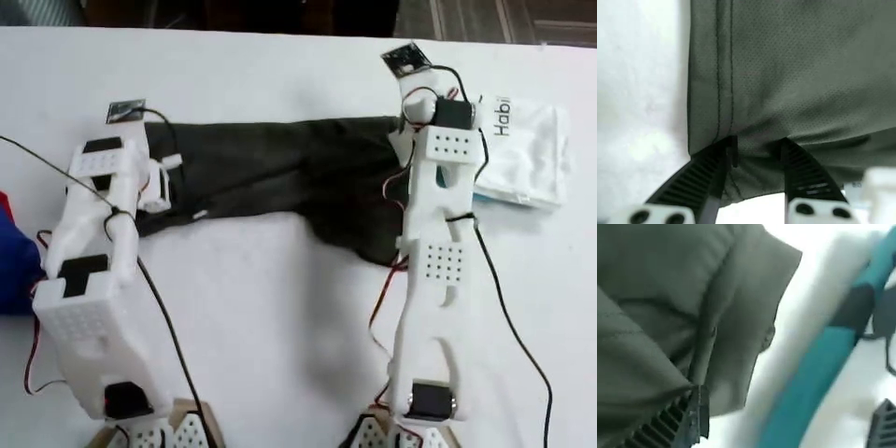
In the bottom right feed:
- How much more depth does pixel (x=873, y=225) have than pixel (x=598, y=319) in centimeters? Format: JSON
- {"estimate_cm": 4}
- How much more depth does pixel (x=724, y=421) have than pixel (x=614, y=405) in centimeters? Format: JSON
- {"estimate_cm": 3}
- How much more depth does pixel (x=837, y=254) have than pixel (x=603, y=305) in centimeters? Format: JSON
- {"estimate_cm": 4}
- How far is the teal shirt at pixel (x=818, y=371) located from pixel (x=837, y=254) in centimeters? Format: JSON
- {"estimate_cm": 5}
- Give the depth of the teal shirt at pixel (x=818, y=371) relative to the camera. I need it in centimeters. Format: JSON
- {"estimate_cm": 15}
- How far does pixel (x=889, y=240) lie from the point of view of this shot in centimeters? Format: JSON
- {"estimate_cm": 16}
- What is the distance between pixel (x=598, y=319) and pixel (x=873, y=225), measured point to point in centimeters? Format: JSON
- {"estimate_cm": 12}
